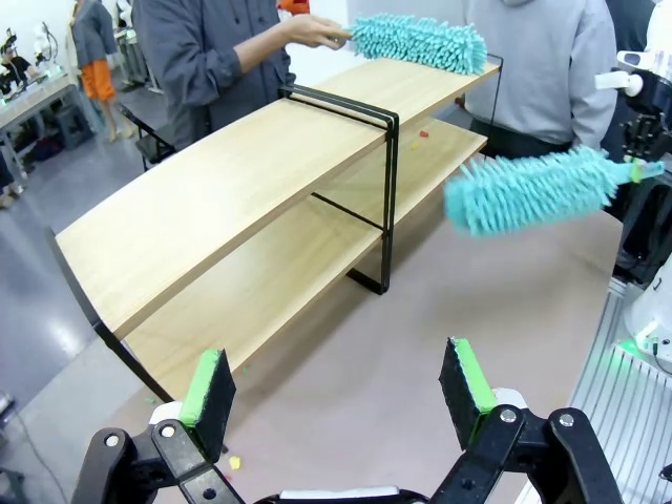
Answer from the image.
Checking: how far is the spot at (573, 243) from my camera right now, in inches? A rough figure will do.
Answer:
Somewhere near 31 in.
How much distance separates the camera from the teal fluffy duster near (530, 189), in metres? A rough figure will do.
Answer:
I'd say 0.48 m.
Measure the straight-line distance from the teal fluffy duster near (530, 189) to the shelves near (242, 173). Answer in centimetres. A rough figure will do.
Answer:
Close to 38 cm.
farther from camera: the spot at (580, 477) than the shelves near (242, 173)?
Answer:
No
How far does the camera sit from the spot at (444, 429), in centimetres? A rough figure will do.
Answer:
Roughly 53 cm.
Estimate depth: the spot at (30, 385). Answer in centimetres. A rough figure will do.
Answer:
I'd say 142 cm.
